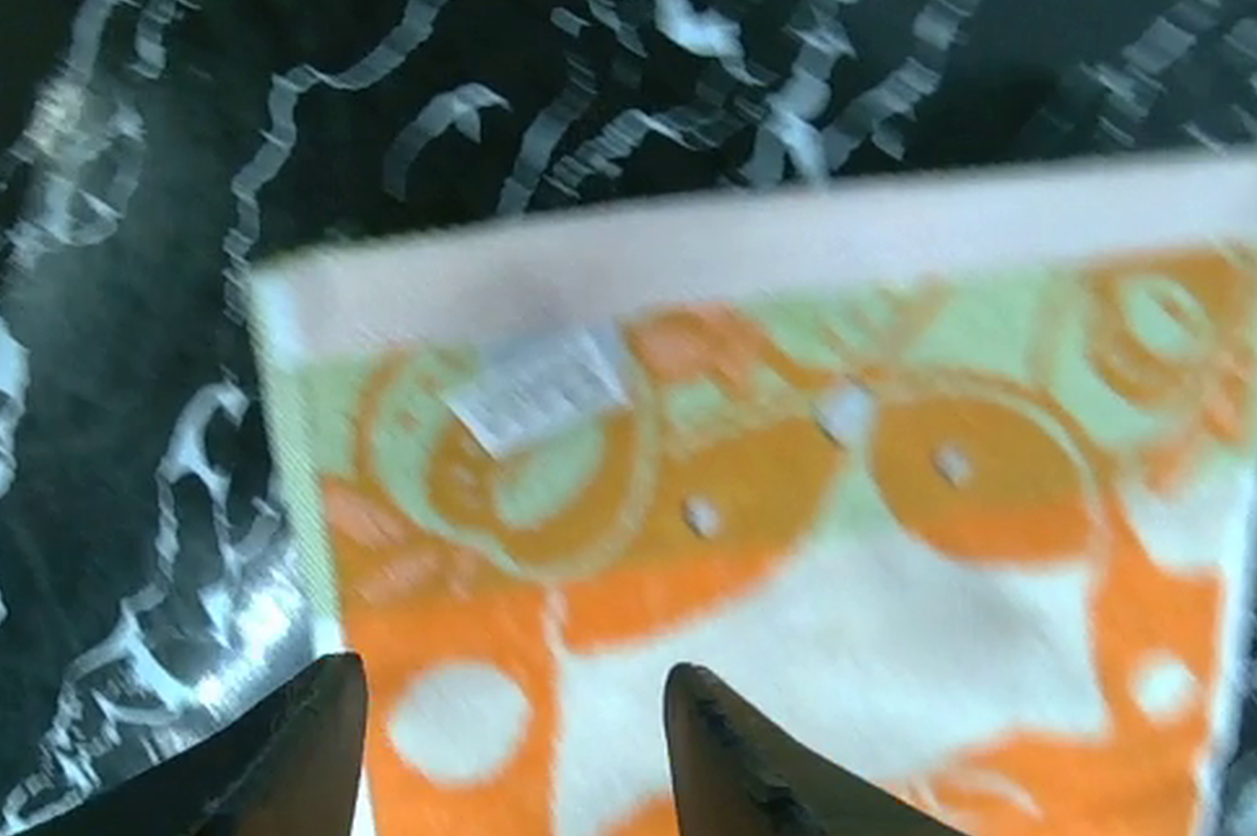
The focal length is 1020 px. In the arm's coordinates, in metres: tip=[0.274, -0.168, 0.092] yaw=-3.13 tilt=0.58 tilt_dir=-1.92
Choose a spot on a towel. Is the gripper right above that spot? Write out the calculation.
Towel: at (905, 453)
Going straight down, the gripper lands at: (435, 539)
Error right in the image ≈ 0.109 m
Error up in the image ≈ 0.017 m
Image right, in the arm's axes = (cos(yaw), sin(yaw)) = (cos(-3.13), sin(-3.13)) = (-1.000, -0.012)
Image up, in the arm's axes = (-sin(yaw), cos(yaw)) = (0.012, -1.000)
Move = error right × image right + error up × image up = 0.109 × (-1.000, -0.012) + 0.017 × (0.012, -1.000) = (-0.109, -0.018) m
Goal = tip + move = (0.274, -0.168) + (-0.109, -0.018) = (0.165, -0.186) m
Distance to move = √((-0.109)² + (-0.018)²) = 0.110 m
Lined up (within 0.02 m)? 0.110 ≥ 0.02, so no
